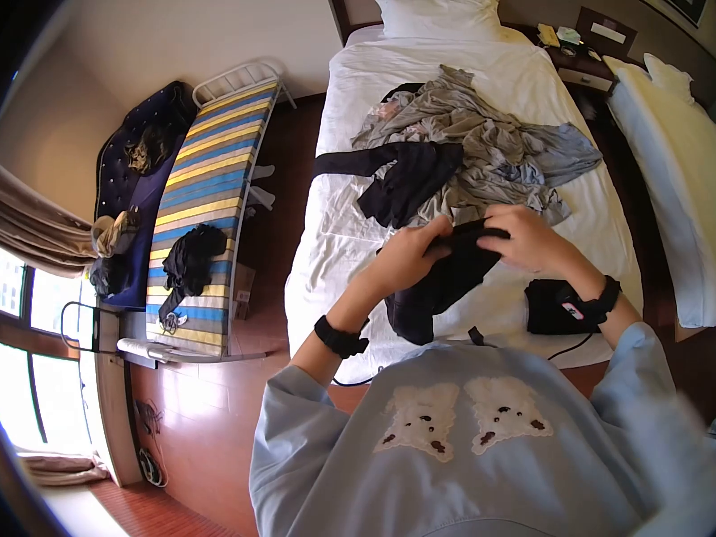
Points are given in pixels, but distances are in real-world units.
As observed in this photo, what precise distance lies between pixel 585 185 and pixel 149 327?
2.320m

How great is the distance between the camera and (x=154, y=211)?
1.474 metres

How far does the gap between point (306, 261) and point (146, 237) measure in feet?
4.326

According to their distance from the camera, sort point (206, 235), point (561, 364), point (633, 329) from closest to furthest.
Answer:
1. point (633, 329)
2. point (561, 364)
3. point (206, 235)

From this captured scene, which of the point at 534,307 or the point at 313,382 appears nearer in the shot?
the point at 313,382

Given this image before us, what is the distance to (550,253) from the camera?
0.848 ft

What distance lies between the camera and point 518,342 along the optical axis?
2.116 feet

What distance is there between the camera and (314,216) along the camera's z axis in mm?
942

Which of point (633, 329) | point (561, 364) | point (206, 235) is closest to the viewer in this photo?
point (633, 329)

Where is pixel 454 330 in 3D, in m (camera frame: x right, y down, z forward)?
(0.262, 0.171, 0.708)

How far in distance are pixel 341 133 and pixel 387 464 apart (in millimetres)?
1077

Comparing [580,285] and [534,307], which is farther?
[534,307]

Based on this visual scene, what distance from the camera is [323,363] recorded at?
0.304m

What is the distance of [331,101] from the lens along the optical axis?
111.2cm

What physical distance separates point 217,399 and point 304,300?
51.28 inches

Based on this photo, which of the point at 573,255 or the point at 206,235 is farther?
the point at 206,235

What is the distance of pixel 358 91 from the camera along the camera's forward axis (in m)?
1.051

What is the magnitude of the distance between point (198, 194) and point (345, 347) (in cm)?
151.0

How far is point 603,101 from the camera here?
3.526 ft

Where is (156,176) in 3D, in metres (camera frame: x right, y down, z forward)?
(-1.479, -0.638, 1.505)

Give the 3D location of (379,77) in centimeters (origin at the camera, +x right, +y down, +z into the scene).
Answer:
(7.4, -88.1, 104.4)

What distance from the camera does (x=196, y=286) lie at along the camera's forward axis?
3.853 ft

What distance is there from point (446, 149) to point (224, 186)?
1.158m
